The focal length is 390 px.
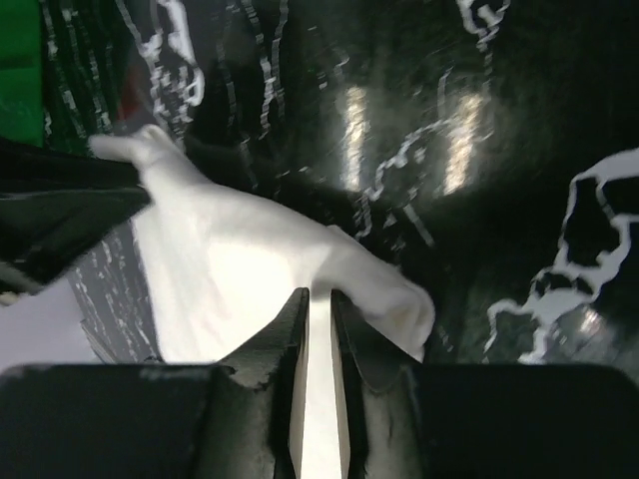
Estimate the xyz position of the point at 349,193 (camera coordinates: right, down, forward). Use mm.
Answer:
(11, -20, 157)

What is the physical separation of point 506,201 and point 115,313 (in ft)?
1.856

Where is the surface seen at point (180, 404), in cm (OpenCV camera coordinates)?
(-1.2, 1.3, 3.2)

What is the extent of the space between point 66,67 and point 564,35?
1.127 ft

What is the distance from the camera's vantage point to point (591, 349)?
0.116 metres

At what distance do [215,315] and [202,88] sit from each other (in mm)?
123

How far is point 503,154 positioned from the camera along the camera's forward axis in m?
0.111

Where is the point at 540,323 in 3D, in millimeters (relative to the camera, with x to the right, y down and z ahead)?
(70, 26, 124)

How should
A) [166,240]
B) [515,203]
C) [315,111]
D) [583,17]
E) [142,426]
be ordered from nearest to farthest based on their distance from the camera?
[142,426], [583,17], [515,203], [315,111], [166,240]

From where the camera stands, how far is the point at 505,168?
112 mm

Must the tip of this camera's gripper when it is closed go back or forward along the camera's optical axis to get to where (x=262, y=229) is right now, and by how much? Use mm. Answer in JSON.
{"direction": "forward", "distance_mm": 26}

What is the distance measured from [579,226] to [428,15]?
7.2 centimetres

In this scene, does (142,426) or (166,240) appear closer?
(142,426)

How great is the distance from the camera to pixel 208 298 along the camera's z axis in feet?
0.735

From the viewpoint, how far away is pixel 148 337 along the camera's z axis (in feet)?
1.549

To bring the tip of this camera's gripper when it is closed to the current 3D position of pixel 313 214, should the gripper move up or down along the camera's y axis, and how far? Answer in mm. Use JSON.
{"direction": "up", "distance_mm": 33}

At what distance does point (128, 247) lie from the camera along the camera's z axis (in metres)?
0.383

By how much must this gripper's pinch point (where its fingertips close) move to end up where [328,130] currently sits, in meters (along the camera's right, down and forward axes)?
(0.004, -0.063, 0.001)

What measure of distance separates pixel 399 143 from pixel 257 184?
87mm

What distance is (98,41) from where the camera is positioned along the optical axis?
0.817 ft

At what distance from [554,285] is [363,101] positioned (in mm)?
85

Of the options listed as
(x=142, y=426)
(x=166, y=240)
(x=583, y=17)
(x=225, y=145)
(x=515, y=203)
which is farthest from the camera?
(x=166, y=240)

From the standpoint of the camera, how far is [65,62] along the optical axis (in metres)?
0.299

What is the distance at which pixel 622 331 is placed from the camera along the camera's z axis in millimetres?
109

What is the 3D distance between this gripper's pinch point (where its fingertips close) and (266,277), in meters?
0.036

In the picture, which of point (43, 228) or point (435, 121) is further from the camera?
point (43, 228)

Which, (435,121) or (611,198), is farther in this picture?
(435,121)
